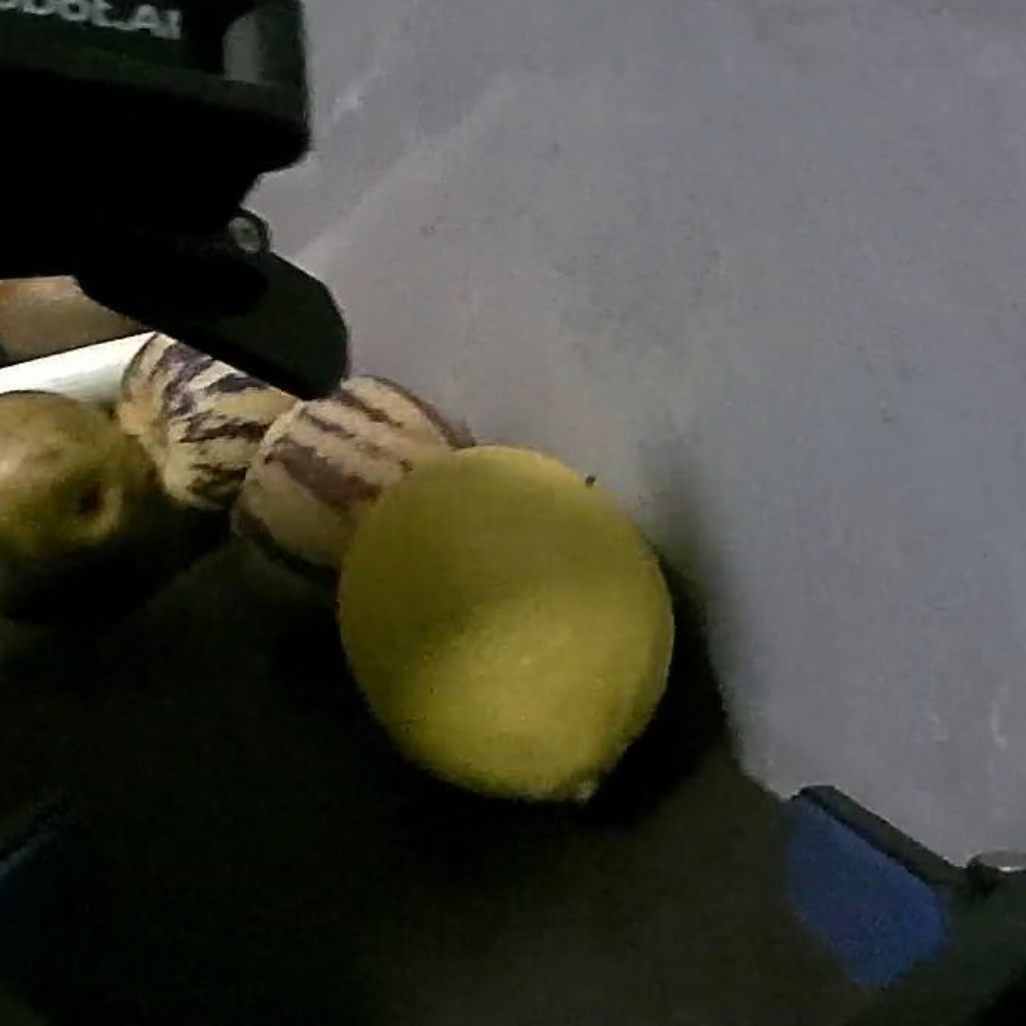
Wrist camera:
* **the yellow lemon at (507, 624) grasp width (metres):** 0.056
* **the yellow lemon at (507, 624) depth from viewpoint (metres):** 0.167
